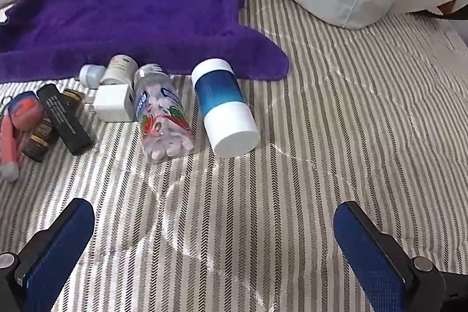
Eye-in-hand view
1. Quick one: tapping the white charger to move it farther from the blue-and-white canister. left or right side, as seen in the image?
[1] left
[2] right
2
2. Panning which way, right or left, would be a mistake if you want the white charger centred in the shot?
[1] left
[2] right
2
